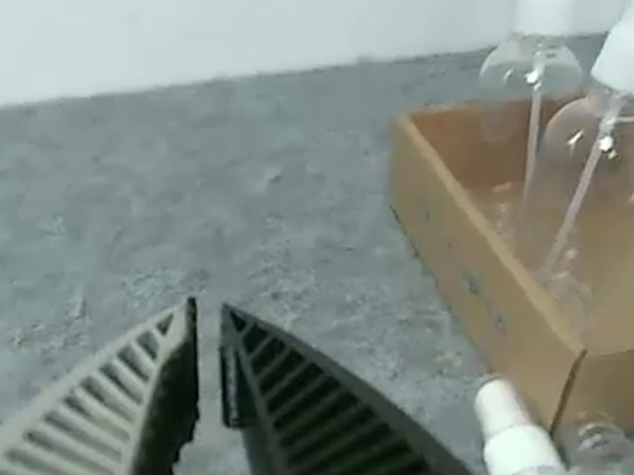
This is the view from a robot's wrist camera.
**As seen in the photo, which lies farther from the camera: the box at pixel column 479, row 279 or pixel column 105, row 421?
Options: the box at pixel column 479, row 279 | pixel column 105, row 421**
the box at pixel column 479, row 279

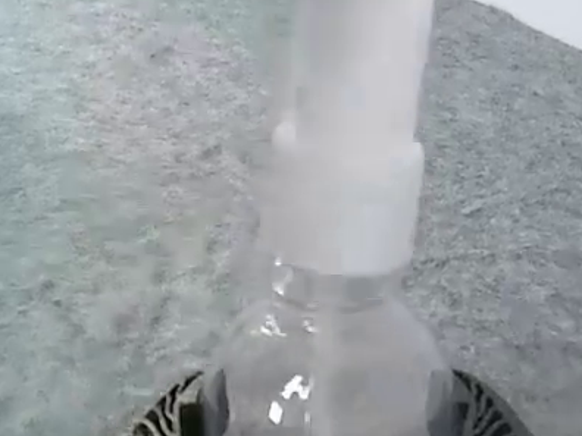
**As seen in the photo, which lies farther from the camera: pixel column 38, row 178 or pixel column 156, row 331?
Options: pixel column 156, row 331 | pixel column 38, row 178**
pixel column 38, row 178

